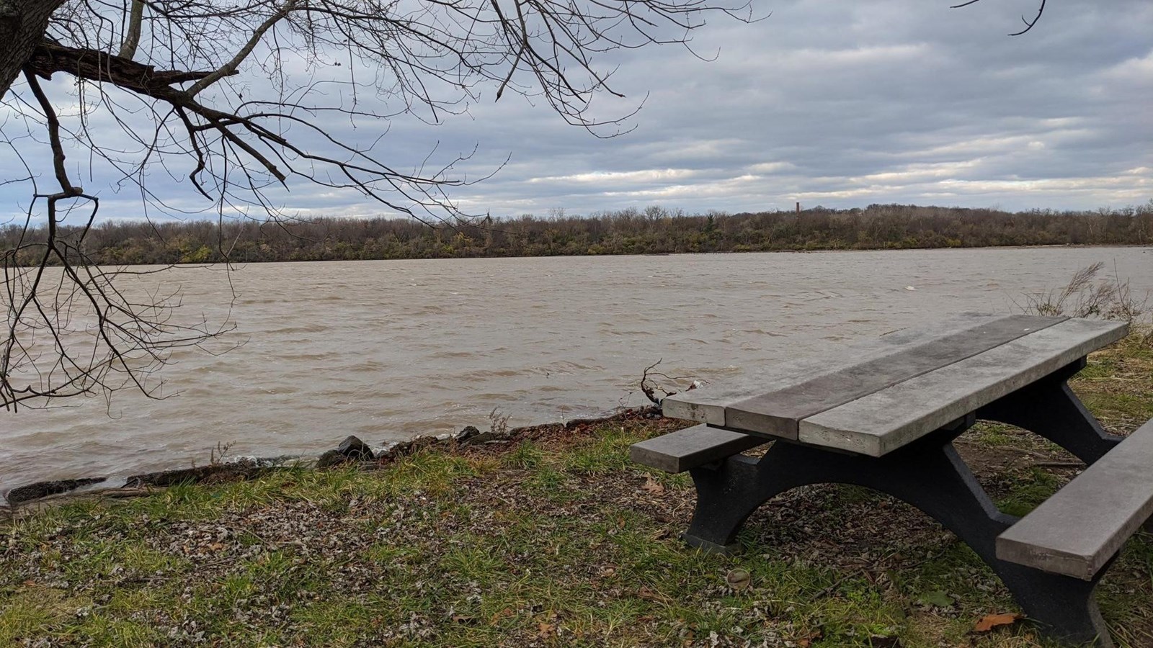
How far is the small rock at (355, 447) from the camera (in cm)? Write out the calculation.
Edge pixels: (340, 442), (373, 459)
Real size ~ 23.7 cm
Apparent size = sqrt((373 - 340)**2 + (459 - 442)**2) = 37 px
Focal length ~ 790 px
Distance = focal length * real size / apparent size = 790 * 23.7 / 37 = 506.0 cm
